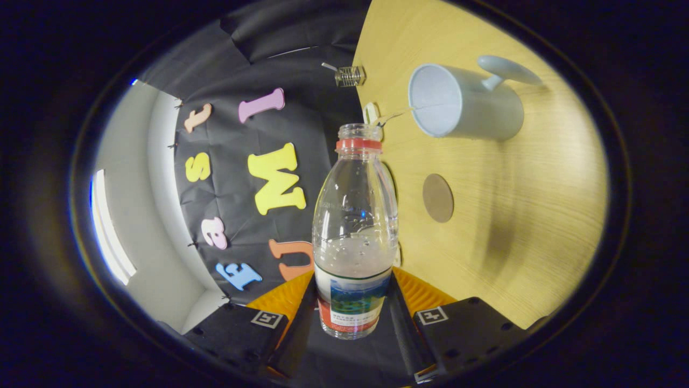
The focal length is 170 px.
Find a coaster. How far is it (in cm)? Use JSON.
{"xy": [437, 198], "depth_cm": 34.1}
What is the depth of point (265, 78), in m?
0.706
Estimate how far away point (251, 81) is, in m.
0.694
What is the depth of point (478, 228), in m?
0.231
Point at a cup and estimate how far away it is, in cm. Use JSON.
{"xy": [464, 103], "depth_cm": 9.4}
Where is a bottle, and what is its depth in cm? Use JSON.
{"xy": [354, 237], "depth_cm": 9.5}
